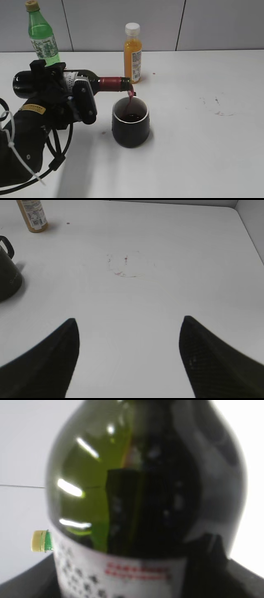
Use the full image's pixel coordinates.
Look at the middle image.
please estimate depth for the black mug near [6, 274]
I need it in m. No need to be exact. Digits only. 0.36
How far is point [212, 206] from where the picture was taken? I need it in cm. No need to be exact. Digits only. 63
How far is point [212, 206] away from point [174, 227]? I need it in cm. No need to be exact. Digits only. 17
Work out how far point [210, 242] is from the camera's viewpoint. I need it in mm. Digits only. 514
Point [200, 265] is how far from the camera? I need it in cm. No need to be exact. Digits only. 46
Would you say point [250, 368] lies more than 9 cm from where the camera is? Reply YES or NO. NO
